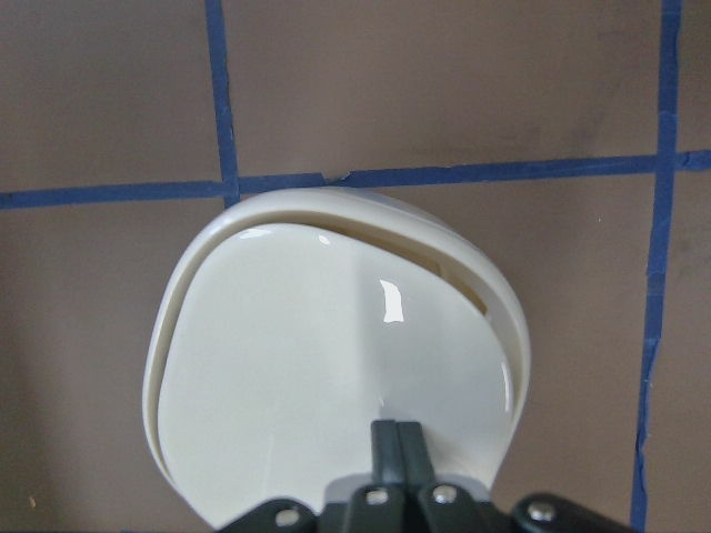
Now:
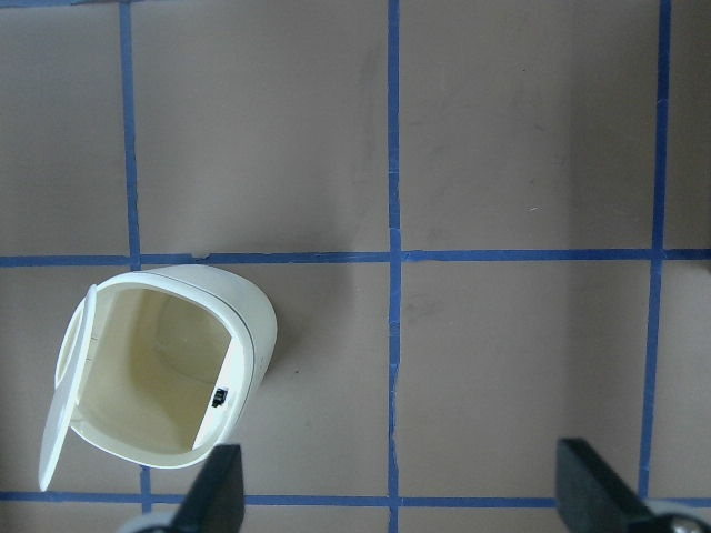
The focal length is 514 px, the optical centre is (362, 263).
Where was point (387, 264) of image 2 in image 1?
[650, 177]
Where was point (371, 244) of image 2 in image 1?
[625, 144]
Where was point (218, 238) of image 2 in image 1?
[364, 144]
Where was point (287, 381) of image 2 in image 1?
hidden
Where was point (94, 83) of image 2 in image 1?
out of view
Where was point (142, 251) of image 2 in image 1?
[242, 174]
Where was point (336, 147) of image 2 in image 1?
out of view
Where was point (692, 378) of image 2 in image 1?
out of view
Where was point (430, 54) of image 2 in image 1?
out of view
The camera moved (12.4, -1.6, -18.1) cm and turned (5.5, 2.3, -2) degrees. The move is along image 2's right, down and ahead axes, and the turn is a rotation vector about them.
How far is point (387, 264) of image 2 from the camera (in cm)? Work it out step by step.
Same point in image 1: (650, 177)
Lens distortion: small
With the camera's turn undone = (650, 177) rotated by (-5.5, -2.3, 2) degrees = (623, 238)
Parallax in x = 623 - 387 = 236 px
Pixels from centre = 623 - 362 = 261 px
Depth = (focal length * move right - pixels from centre * move ahead) / parallax = (514 * 12.4 - 261 * (-18.1)) / 236 = (6373.6 - (-4724.1)) / 236 = 11097.7 / 236 = 47.0 cm
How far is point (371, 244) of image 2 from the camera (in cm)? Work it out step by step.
Same point in image 1: (625, 144)
Lens distortion: small
With the camera's turn undone = (625, 144) rotated by (-5.5, -2.3, 2) degrees = (598, 205)
Parallax in x = 598 - 371 = 227 px
Pixels from centre = 598 - 362 = 236 px
Depth = (focal length * move right - pixels from centre * move ahead) / parallax = (514 * 12.4 - 236 * (-18.1)) / 227 = (6373.6 - (-4271.6)) / 227 = 10645.2 / 227 = 46.9 cm
